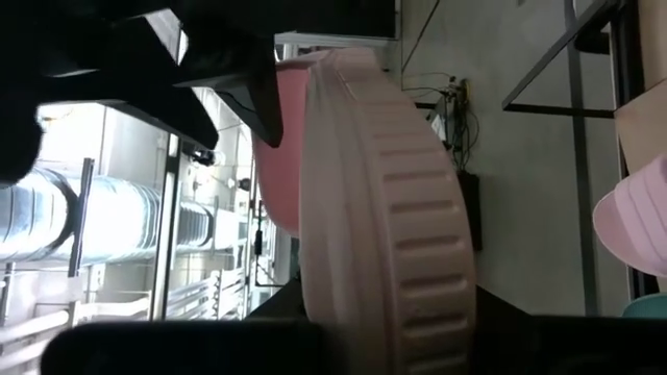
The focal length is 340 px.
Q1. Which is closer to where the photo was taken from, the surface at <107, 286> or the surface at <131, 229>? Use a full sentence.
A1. In the comparison between the surface at <107, 286> and the surface at <131, 229>, the closer to the camera is the surface at <131, 229>.

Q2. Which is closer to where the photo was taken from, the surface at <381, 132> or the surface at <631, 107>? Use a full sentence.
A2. In the comparison between the surface at <381, 132> and the surface at <631, 107>, the closer to the camera is the surface at <381, 132>.

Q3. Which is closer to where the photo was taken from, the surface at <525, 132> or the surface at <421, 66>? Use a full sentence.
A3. In the comparison between the surface at <525, 132> and the surface at <421, 66>, the closer to the camera is the surface at <525, 132>.

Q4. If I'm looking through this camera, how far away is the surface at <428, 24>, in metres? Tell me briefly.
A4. The surface at <428, 24> sits 3.71 m from the camera.

